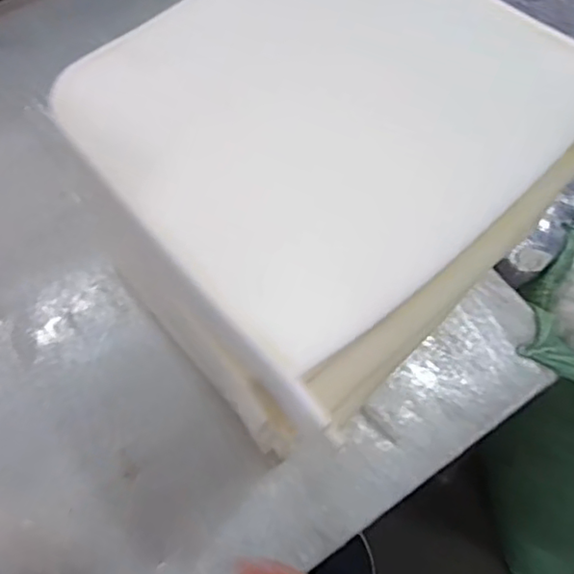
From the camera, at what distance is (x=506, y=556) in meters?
1.378

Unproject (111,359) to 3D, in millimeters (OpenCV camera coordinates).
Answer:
(-261, 103, 828)

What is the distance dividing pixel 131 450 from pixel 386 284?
0.451 m

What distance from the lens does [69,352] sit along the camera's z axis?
82.6 centimetres

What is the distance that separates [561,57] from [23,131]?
831 millimetres

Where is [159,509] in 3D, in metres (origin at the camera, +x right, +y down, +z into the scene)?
(-0.173, 0.280, 0.777)

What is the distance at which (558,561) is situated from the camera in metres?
1.362

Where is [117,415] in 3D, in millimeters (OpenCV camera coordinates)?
(-240, 173, 798)

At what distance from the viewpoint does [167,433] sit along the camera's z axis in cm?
80.3

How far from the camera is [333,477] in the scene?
0.811 meters

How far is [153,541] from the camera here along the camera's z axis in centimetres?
76.3

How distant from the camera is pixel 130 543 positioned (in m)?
0.758

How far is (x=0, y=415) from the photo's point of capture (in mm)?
782

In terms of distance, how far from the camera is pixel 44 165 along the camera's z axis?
36.16 inches

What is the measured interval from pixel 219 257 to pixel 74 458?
408 mm
